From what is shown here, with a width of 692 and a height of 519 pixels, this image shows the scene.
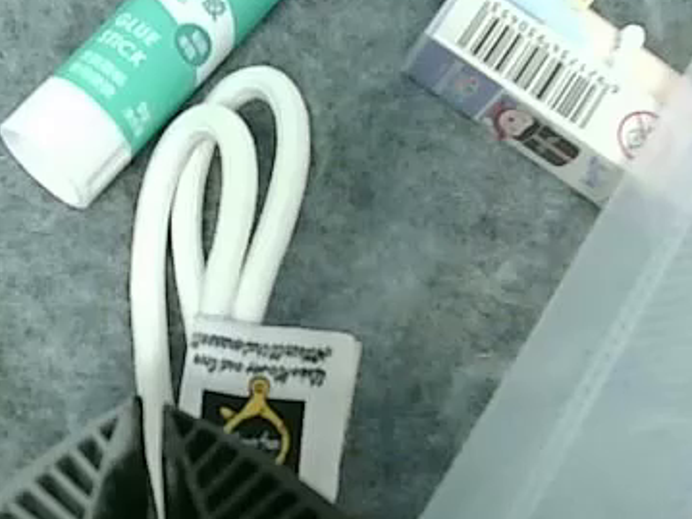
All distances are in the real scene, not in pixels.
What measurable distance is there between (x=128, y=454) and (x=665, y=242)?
0.325ft

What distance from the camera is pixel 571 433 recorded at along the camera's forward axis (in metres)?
0.149

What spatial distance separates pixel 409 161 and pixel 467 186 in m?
0.012

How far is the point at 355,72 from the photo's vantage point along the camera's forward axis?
16.8 centimetres

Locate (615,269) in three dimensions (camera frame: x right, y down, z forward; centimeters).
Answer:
(4.7, 0.2, 16.1)

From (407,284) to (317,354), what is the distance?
0.026 m

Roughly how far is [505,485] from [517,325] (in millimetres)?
30

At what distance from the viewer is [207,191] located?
16.0 centimetres

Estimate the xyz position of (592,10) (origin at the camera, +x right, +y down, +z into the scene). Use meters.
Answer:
(0.047, -0.048, 0.181)

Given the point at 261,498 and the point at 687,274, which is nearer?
the point at 261,498

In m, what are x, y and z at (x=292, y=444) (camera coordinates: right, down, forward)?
(-0.009, 0.031, 0.142)

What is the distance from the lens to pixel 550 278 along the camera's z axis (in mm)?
168

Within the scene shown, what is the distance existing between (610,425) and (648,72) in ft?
0.219

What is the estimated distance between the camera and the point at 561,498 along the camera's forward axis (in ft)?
0.492

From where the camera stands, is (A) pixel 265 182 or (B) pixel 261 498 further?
(A) pixel 265 182

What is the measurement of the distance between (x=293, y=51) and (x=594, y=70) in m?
0.055

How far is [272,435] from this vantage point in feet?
0.464

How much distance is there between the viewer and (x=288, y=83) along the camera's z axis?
158 millimetres

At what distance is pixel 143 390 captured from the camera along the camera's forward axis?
5.64 inches

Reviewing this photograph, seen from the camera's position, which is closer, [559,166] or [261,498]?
[261,498]

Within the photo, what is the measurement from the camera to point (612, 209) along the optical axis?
0.546 ft
